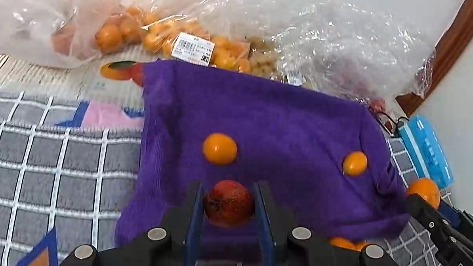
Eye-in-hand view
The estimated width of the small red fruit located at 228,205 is 2 cm.
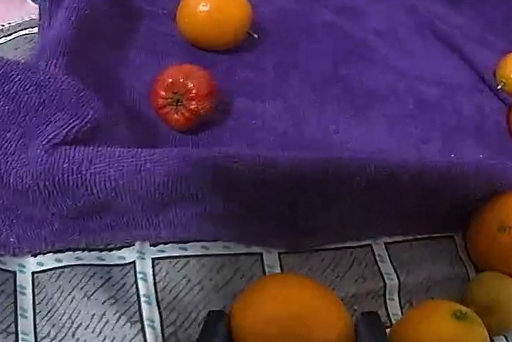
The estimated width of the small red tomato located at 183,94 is 2 cm.
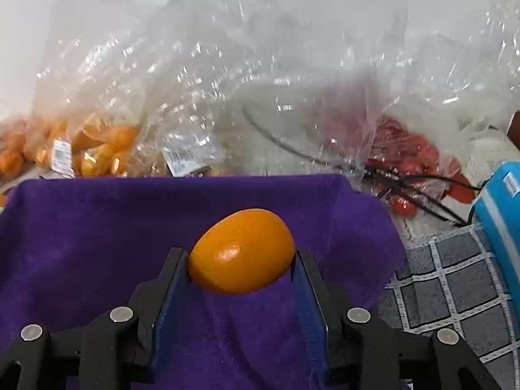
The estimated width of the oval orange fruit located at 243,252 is 4 cm.
